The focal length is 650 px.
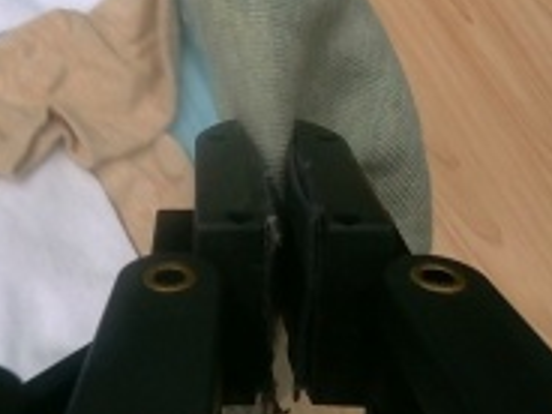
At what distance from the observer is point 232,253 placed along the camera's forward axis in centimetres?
7.7

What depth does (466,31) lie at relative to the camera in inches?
14.87

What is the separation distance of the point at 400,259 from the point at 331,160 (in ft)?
0.06

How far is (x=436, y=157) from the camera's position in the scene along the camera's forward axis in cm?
34.5

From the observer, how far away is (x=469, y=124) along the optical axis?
1.168ft

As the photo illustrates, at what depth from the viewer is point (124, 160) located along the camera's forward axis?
0.29 m

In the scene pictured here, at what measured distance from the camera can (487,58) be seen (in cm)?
37.4

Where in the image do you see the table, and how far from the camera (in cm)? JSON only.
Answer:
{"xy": [526, 58], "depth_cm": 38.0}

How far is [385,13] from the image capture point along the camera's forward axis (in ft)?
1.21

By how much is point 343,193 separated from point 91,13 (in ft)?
0.90

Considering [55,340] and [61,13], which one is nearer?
[55,340]

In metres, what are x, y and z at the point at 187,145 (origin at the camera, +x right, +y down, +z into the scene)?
(-0.043, -0.030, 0.311)

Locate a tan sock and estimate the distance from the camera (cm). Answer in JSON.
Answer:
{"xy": [46, 94], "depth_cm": 28.9}

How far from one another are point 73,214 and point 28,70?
7.5cm

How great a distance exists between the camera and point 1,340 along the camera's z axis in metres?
0.24

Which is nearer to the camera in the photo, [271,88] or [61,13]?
[271,88]

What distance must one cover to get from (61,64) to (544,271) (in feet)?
0.83

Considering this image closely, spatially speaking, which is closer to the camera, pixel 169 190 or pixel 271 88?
pixel 271 88

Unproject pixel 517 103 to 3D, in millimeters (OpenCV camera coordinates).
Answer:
(130, -57, 368)
